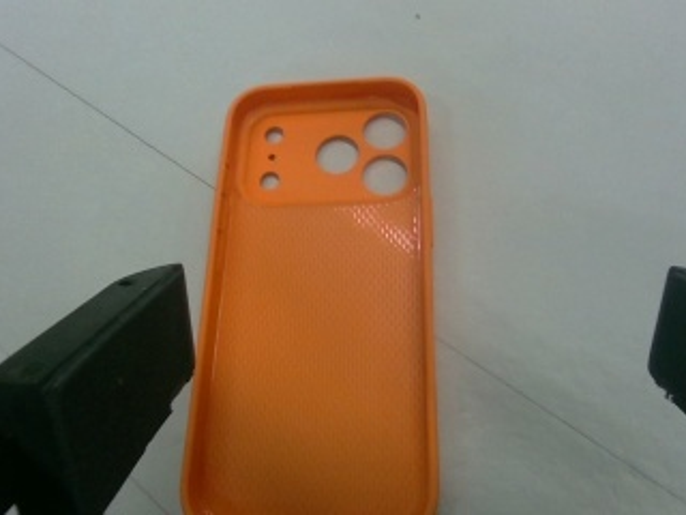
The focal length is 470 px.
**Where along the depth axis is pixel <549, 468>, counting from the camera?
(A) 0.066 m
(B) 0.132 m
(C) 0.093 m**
B

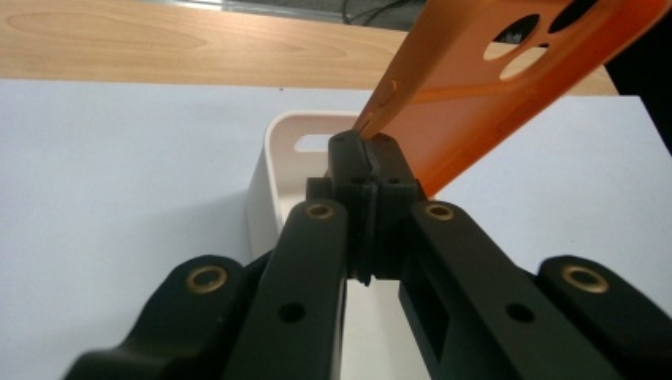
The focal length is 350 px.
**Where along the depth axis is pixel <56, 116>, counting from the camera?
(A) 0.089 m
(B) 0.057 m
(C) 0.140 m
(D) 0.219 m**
D

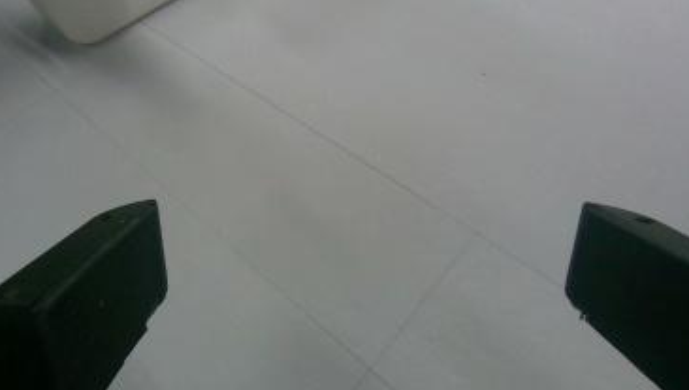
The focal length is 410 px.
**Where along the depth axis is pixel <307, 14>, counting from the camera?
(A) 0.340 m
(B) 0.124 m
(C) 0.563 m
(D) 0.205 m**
A

